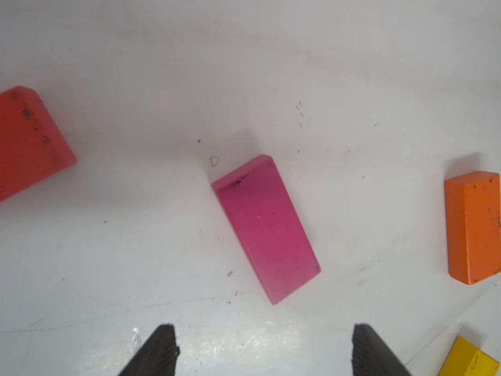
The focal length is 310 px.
- the magenta block at pixel (265,228) est. width: 2.9 cm.
- object length the magenta block at pixel (265,228): 6.1 cm.
- which farther the orange block at pixel (473,228) or the magenta block at pixel (265,228): The orange block.
